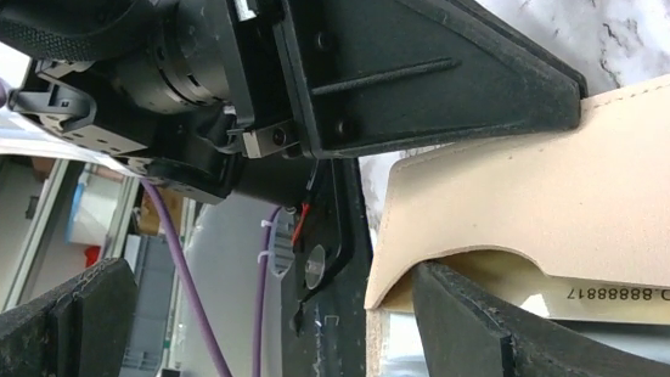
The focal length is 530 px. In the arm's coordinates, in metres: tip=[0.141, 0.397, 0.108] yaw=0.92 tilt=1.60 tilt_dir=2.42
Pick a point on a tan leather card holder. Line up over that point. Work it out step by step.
Tan leather card holder: at (631, 202)
Where the gripper would land: (535, 337)
Offset right in the picture ≈ 0.061 m
Offset up in the picture ≈ 0.000 m
Picture right, in the arm's axes = (cos(yaw), sin(yaw)) = (cos(0.92), sin(0.92)) = (0.606, 0.796)
Picture up, in the arm's axes = (-sin(yaw), cos(yaw)) = (-0.796, 0.606)
Move = offset right · picture right + offset up · picture up = 0.061 · (0.606, 0.796) + 0.000 · (-0.796, 0.606) = (0.037, 0.049) m
Goal = tip + move = (0.141, 0.397) + (0.037, 0.049) = (0.178, 0.446) m
Length of the move = √(0.037² + 0.049²) = 0.061 m
Lined up before moving (within 0.02 m)? 0.061 ≥ 0.02, so no
